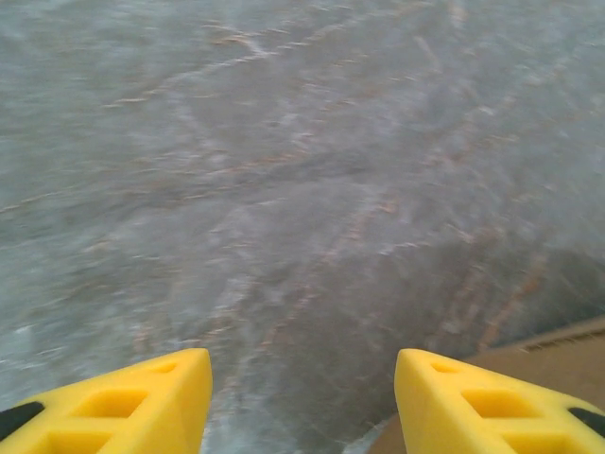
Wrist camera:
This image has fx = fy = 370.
Farther one, pixel [18, 128] or pixel [466, 359]?
=> pixel [466, 359]
What's the camera depth reading for pixel [410, 401]?
=> roughly 3.2 in
Work out how far pixel [527, 321] is from the camera's viewpoint.
=> roughly 8.3 in
